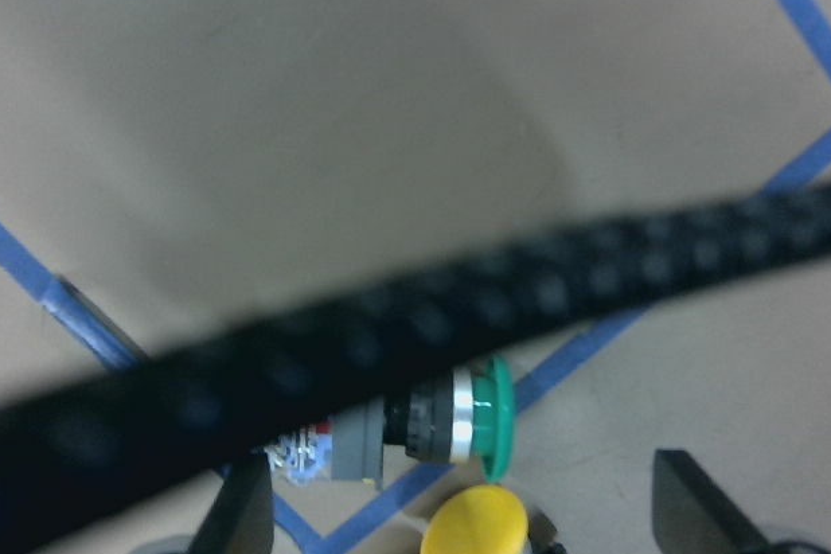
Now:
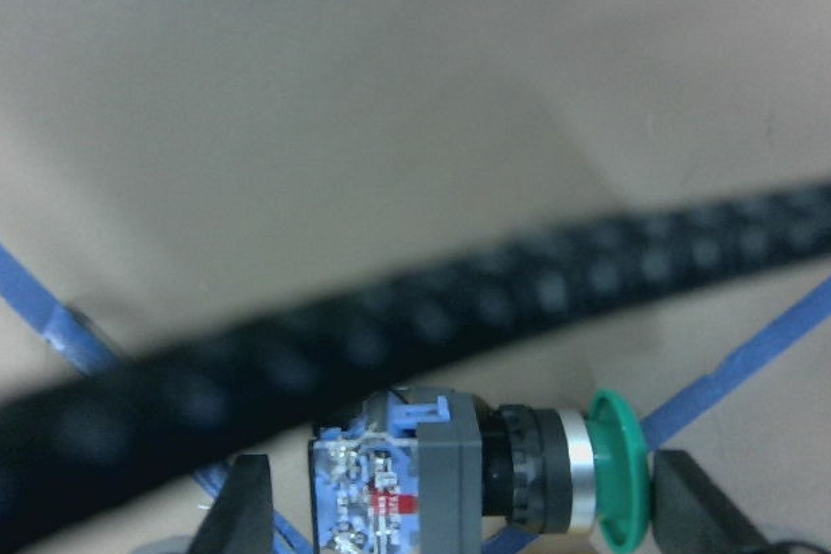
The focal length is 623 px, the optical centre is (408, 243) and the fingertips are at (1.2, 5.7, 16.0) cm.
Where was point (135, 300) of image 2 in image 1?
[116, 272]
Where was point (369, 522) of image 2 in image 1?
[292, 437]
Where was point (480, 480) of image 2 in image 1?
[382, 413]
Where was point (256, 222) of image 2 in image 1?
[211, 211]
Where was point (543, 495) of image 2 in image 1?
[431, 428]
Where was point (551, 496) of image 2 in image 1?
[437, 430]
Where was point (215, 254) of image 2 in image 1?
[180, 236]
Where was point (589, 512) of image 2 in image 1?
[466, 445]
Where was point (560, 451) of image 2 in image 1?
[447, 395]
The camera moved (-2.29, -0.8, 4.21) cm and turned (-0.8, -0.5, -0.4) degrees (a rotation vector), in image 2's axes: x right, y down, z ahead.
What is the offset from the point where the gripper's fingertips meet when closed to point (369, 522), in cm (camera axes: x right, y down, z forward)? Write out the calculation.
Same point in image 1: (292, 437)
Lens distortion: small
With the camera's turn undone = (292, 437) rotated by (0.8, 0.5, 0.4) degrees = (297, 426)
Disparity in y = 426 - 522 = -96 px
Pixels from centre = 426 - 243 = 183 px
Depth = (focal length × move down - pixels from centre × move ahead) / disparity = (623 × (-0.8) - 183 × 4.21) / (-96) = (-498.4 - 770.43) / (-96) = -1268.83 / (-96) = 13.2 cm
Right of the camera = (x - centre x) × depth / focal length = (369 - 408) × 13.2 / 623 = -0.8 cm
Down from the camera = (y - centre y) × depth / focal length = (522 - 243) × 13.2 / 623 = 5.9 cm
Offset = (right, down, depth) - fingertips = (-0.8, 5.9, 13.2) - (1.2, 5.7, 16.0) = (-2.0, 0.2, -2.8) cm
Between the fingers? maybe
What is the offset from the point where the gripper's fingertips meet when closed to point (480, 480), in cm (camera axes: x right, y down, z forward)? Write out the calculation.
Same point in image 1: (382, 413)
Lens distortion: small
With the camera's turn undone = (382, 413) rotated by (0.8, 0.5, 0.4) degrees = (386, 403)
Disparity in x = 386 - 480 = -94 px
Pixels from centre = 386 - 408 = -22 px
Depth = (focal length × move right - pixels from centre × move ahead) / disparity = (623 × (-2.29) - (-22) × 4.21) / (-94) = (-1426.67 - (-92.62)) / (-94) = -1334.05 / (-94) = 14.2 cm
Right of the camera = (x - centre x) × depth / focal length = (480 - 408) × 14.2 / 623 = 1.6 cm
Down from the camera = (y - centre y) × depth / focal length = (480 - 243) × 14.2 / 623 = 5.4 cm
Offset = (right, down, depth) - fingertips = (1.6, 5.4, 14.2) - (1.2, 5.7, 16.0) = (0.4, -0.3, -1.8) cm
Between the fingers? yes
